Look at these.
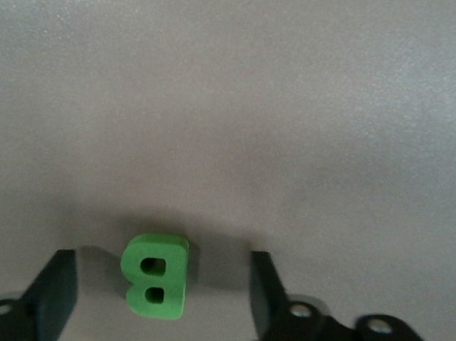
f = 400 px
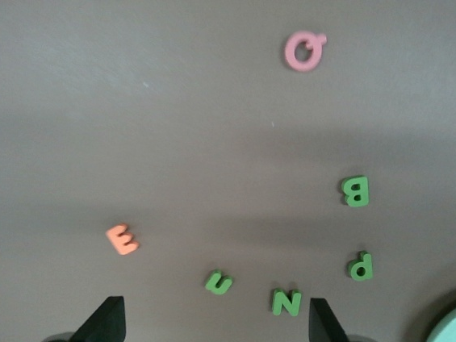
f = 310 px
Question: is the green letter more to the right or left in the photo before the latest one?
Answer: left

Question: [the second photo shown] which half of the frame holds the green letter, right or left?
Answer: right

